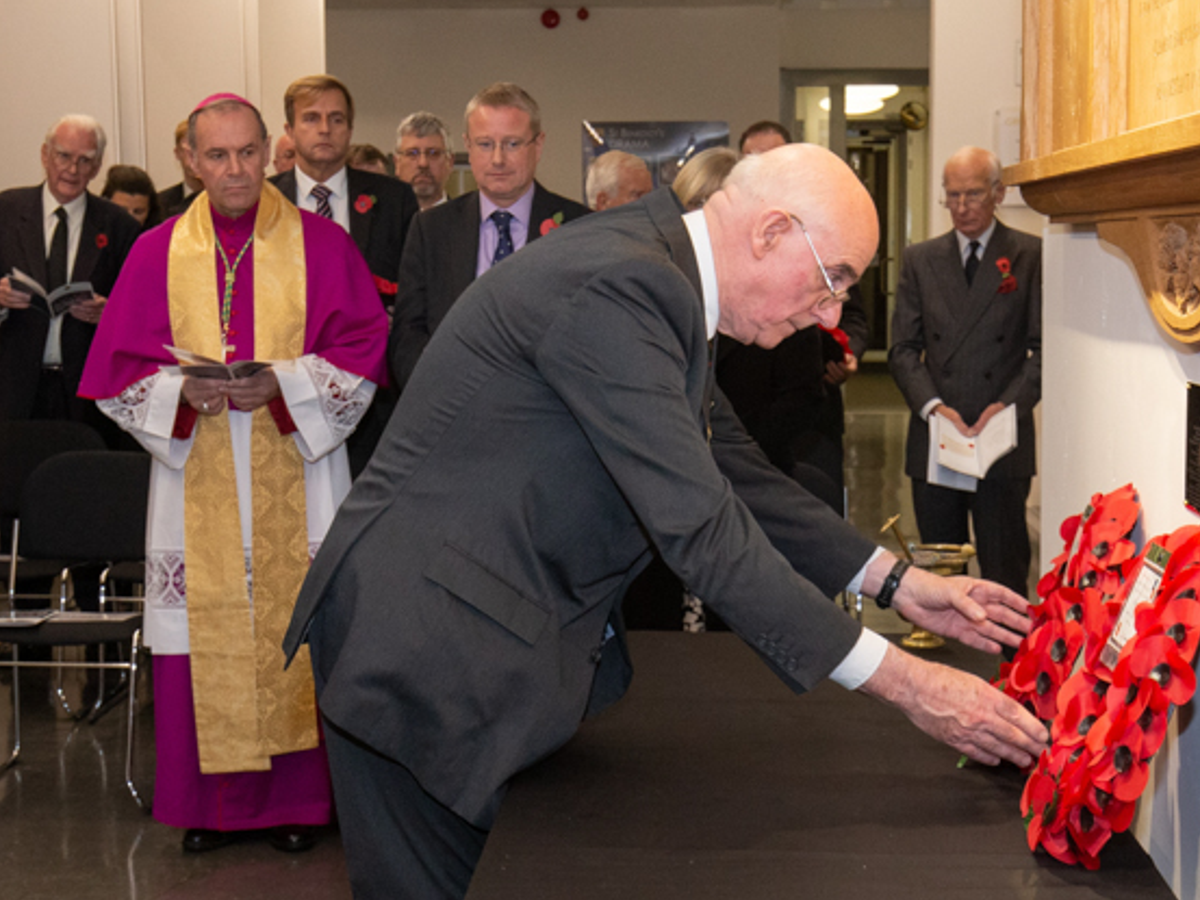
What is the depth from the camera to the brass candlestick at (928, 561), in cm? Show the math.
Edge pixels: (898, 517), (898, 644)
Physical span parallel to the image plane ≈ 20.4 cm
Span in pixels = 644 − 517 = 127 px
Focal length ≈ 1640 px
Distance = focal length × physical span / span in pixels = 1640 × 20.4 / 127 = 263.4 cm
